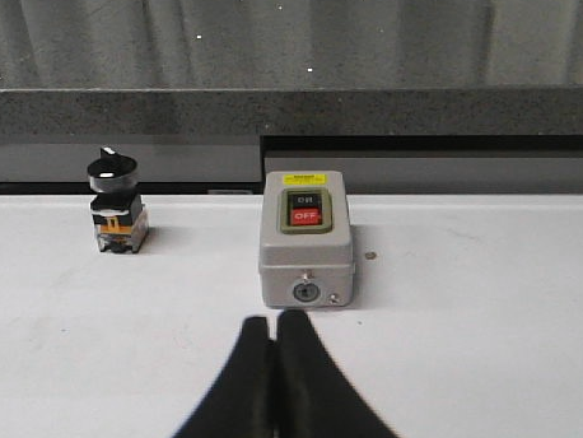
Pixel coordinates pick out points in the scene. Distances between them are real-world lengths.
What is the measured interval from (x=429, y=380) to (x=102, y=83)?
1.095ft

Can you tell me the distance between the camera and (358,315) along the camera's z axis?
15.65 inches

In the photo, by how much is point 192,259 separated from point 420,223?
0.177 metres

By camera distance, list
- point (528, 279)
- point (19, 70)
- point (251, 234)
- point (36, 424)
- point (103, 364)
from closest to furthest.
1. point (36, 424)
2. point (103, 364)
3. point (528, 279)
4. point (251, 234)
5. point (19, 70)

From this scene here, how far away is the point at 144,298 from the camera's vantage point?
413 millimetres

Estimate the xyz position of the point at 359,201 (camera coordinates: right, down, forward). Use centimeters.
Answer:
(5.6, -1.4, 52.1)

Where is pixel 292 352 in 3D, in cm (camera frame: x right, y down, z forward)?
(0.0, 2.0, 9.6)

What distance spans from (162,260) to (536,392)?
0.254 meters

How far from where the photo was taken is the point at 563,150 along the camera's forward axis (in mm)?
513

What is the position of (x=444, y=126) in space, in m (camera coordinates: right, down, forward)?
(0.118, -0.071, 0.487)

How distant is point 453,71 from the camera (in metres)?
0.509

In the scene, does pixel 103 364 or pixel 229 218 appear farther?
pixel 229 218

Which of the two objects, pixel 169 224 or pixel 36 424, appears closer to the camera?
pixel 36 424

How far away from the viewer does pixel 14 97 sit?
1.592 feet

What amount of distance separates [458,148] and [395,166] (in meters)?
0.053

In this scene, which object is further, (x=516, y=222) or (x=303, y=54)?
(x=303, y=54)

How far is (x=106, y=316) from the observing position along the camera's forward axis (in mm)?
398

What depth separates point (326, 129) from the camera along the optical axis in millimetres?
492

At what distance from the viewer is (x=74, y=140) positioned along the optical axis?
0.513 m

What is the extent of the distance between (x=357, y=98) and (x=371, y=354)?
203 millimetres

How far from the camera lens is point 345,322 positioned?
1.281ft

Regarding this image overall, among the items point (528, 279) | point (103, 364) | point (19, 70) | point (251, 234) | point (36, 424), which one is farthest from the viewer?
point (19, 70)

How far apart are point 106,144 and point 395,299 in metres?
0.269
